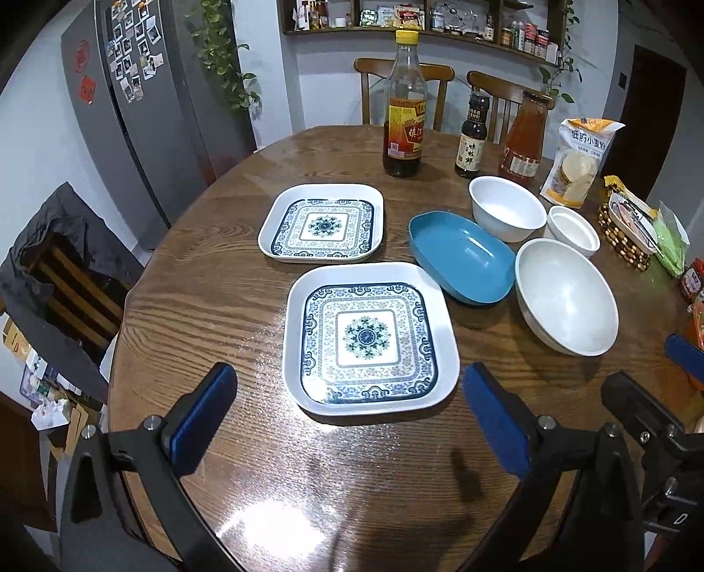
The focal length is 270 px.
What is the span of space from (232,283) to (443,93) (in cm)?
118.8

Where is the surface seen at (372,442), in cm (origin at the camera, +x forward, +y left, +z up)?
(19.0, -1.5, -12.4)

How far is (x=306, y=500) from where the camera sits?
0.524 ft

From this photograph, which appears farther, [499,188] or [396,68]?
[499,188]

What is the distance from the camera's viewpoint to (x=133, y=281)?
2.312 feet

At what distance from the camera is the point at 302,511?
15.3cm

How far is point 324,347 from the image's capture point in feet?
0.786

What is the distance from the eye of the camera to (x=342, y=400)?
0.687 feet

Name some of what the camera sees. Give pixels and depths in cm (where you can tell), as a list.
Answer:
- round wooden table (198, 308): 27.2 cm
- grey fridge (131, 110)

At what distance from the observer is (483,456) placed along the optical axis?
17.4 centimetres

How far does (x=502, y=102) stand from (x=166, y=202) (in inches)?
68.42

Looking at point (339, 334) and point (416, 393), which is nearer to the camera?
point (416, 393)

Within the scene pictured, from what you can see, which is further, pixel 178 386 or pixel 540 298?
pixel 540 298

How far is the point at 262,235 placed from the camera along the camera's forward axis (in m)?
0.313

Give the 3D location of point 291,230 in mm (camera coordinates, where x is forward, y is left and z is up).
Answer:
(339, 80, 74)

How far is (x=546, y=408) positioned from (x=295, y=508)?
0.241 m

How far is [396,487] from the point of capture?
6.52 inches

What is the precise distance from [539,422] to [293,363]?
20.1cm
